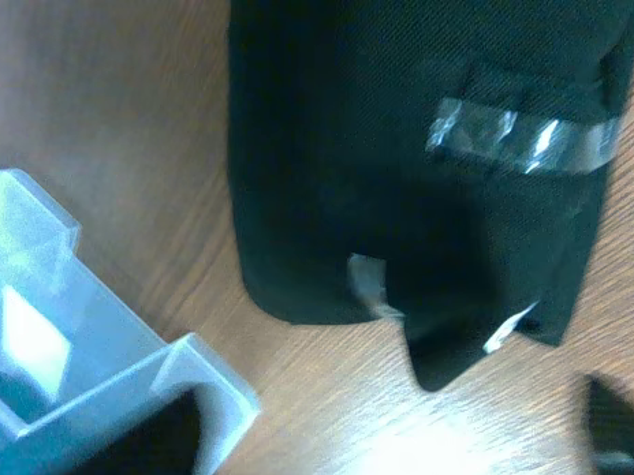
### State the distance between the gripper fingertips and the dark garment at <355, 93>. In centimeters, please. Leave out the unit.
11.6

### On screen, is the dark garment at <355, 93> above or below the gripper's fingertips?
above

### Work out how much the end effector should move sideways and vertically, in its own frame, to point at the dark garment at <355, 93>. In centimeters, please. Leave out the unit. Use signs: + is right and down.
[-0.8, -5.4]

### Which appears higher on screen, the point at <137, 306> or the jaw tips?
the point at <137, 306>

